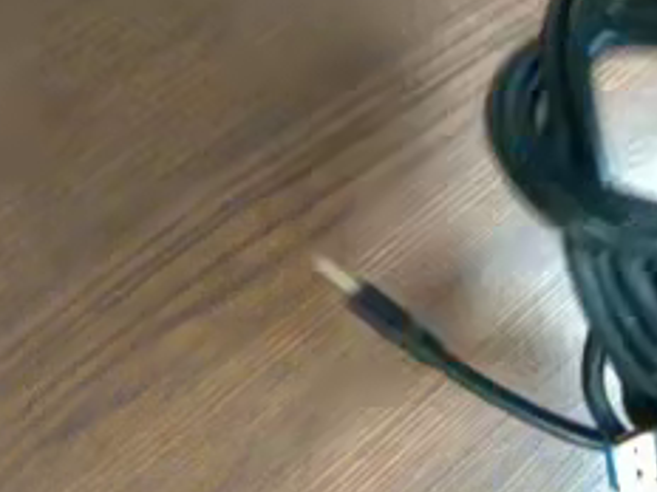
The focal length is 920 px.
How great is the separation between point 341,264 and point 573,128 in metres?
0.152

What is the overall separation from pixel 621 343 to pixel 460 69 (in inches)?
6.87

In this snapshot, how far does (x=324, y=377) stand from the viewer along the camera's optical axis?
327 mm

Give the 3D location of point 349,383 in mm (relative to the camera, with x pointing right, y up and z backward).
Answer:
(8, -47, -330)

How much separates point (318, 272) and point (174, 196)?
0.187ft

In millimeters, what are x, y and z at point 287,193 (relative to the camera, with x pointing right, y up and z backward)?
(-14, 19, -332)

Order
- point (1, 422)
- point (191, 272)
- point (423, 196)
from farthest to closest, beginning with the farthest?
point (423, 196)
point (191, 272)
point (1, 422)

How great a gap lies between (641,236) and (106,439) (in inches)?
7.42

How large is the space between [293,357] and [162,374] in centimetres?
4.4

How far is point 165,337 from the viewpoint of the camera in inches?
12.40

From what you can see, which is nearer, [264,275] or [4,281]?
[4,281]

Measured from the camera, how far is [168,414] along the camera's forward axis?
0.312 meters

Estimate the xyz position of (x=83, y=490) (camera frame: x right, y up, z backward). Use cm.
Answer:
(-7.5, -7.5, -30.3)

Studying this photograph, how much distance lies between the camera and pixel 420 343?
338 millimetres

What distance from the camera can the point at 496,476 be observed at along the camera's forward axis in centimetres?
34.0

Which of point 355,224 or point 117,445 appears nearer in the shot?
point 117,445

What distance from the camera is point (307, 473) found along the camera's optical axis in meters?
0.322

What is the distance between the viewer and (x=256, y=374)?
0.321m

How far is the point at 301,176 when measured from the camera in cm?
33.4

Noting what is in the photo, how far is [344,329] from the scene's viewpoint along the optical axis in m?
0.331

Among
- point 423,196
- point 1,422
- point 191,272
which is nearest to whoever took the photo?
point 1,422

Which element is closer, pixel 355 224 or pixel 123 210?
pixel 123 210

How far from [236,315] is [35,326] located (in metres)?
0.064
